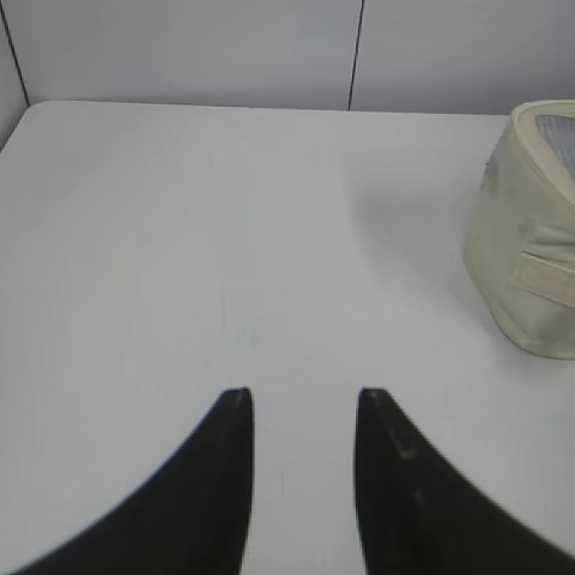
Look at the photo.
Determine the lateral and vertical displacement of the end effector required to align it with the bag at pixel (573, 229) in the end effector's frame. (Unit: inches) 6.6 in right, 1.3 in down.
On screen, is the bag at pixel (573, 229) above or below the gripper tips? Above.
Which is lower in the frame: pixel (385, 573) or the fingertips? Pixel (385, 573).
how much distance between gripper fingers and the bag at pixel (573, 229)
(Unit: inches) About 11.9 in.
